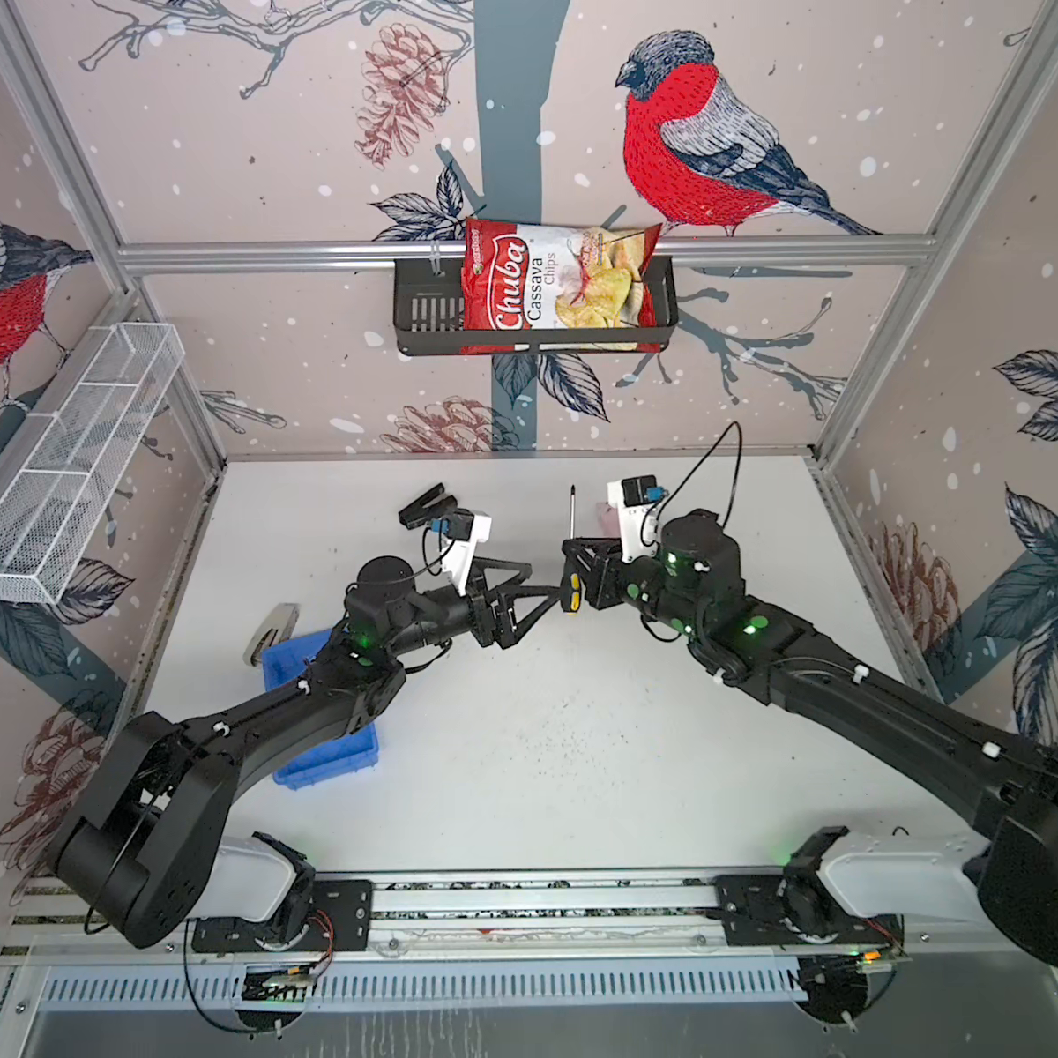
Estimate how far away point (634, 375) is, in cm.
116.4
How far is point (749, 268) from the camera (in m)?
0.999
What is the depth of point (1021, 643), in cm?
81.9
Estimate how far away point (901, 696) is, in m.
0.502
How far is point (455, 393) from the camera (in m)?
1.185
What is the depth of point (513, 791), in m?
0.853
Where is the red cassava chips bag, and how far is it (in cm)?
(517, 277), 89.3 cm
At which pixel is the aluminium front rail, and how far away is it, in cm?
(683, 917), 75.9 cm
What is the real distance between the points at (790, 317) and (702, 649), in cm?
70.6
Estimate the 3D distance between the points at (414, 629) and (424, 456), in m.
0.629
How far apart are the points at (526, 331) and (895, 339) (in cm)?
62.9
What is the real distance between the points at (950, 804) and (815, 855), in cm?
24.5
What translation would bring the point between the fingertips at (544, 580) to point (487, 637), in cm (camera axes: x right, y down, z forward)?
-6.7, 5.4, -6.3
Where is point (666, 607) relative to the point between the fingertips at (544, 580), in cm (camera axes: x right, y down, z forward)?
11.6, 1.6, -10.1
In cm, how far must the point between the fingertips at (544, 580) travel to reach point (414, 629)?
16.5
